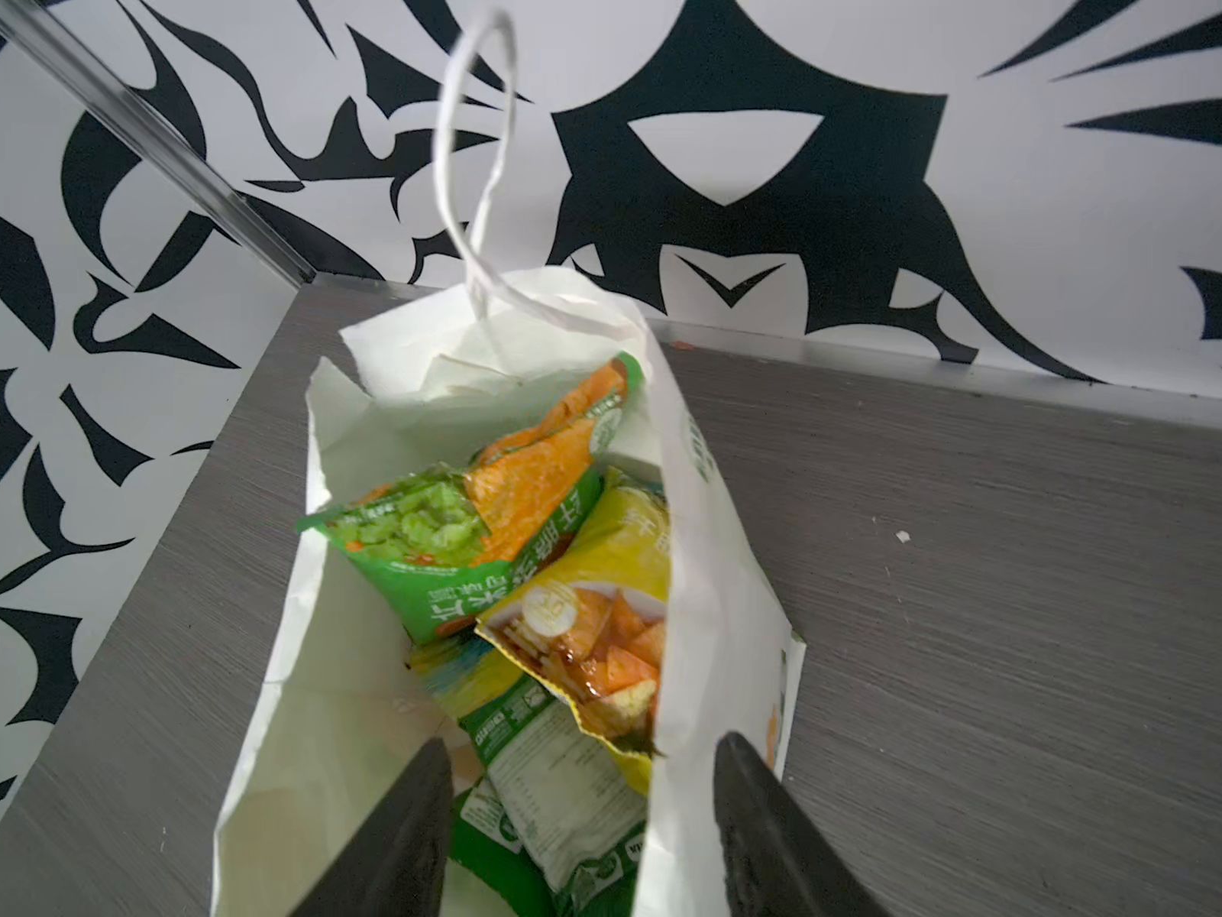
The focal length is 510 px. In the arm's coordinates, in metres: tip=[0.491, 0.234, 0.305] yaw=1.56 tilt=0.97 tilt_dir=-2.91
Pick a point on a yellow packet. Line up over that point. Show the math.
Yellow packet: pixel (577, 625)
Going straight down, the gripper lands at: (720, 739)
Offset right in the picture ≈ -0.028 m
Offset up in the picture ≈ 0.038 m
Picture right, in the arm's axes = (cos(yaw), sin(yaw)) = (cos(1.56), sin(1.56)) = (0.011, 1.000)
Picture up, in the arm's axes = (-sin(yaw), cos(yaw)) = (-1.000, 0.011)
Move = offset right * picture right + offset up * picture up = -0.028 * (0.011, 1.000) + 0.038 * (-1.000, 0.011) = (-0.038, -0.028) m
New position = tip + move = (0.491, 0.234) + (-0.038, -0.028) = (0.453, 0.206) m
Distance to move = sqrt((-0.038)^2 + (-0.028)^2) = 0.047 m
Lined up before the move (within 0.02 m)? 0.047 >= 0.02, so no
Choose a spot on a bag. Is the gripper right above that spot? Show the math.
Bag: pixel (470, 358)
Going straight down, the gripper lands at: (720, 739)
Offset right in the picture ≈ -0.064 m
Offset up in the picture ≈ 0.137 m
Picture right, in the arm's axes = (cos(yaw), sin(yaw)) = (cos(1.56), sin(1.56)) = (0.011, 1.000)
Picture up, in the arm's axes = (-sin(yaw), cos(yaw)) = (-1.000, 0.011)
Move = offset right * picture right + offset up * picture up = -0.064 * (0.011, 1.000) + 0.137 * (-1.000, 0.011) = (-0.138, -0.062) m
New position = tip + move = (0.491, 0.234) + (-0.138, -0.062) = (0.353, 0.172) m
Distance to move = sqrt((-0.138)^2 + (-0.062)^2) = 0.151 m
Lined up (within 0.02 m)? 0.151 >= 0.02, so no
